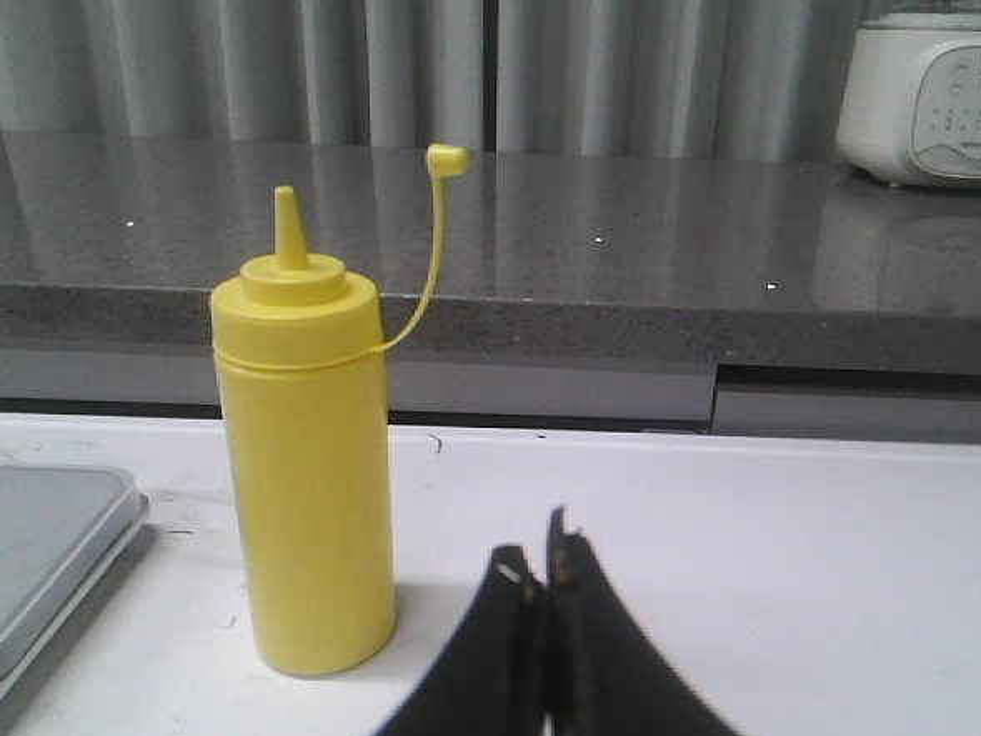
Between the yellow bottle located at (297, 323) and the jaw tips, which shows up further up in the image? the yellow bottle located at (297, 323)
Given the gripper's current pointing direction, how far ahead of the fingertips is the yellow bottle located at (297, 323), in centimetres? 17.7 cm
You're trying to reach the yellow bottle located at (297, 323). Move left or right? left
